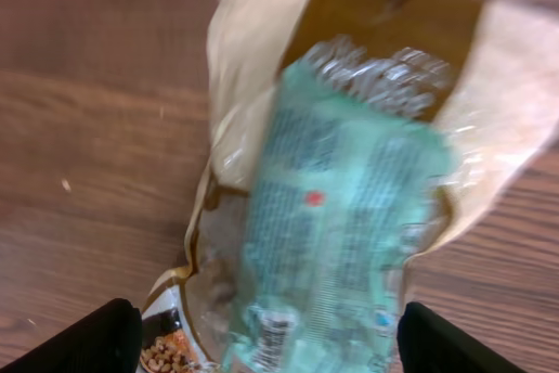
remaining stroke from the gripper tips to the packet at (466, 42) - 10 cm.
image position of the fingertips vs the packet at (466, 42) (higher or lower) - Lower.
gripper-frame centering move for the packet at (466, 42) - Right by 9 cm, up by 6 cm.
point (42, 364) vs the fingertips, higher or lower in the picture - Lower.
